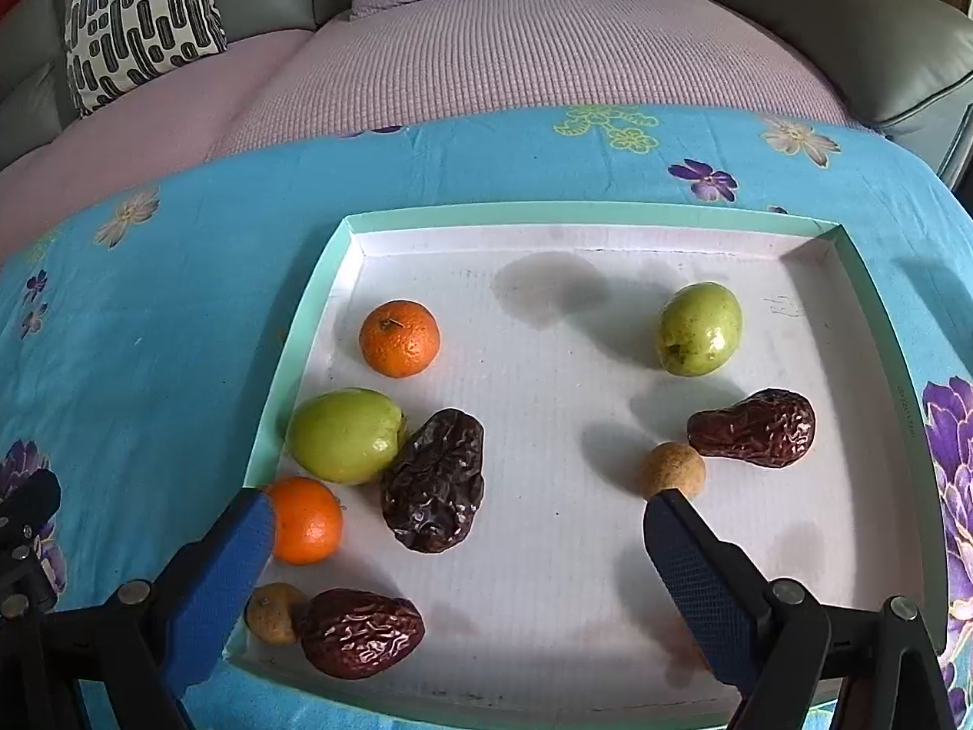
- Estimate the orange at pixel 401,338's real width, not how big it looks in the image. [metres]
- The orange at pixel 401,338 measures 0.035m across.
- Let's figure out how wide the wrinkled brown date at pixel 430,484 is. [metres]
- The wrinkled brown date at pixel 430,484 has a width of 0.037m.
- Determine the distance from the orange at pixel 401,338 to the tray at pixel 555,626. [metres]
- The direct distance between the orange at pixel 401,338 and the tray at pixel 555,626 works out to 0.134m.
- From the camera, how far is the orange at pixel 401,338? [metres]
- The photo places the orange at pixel 401,338 at a depth of 0.202m.
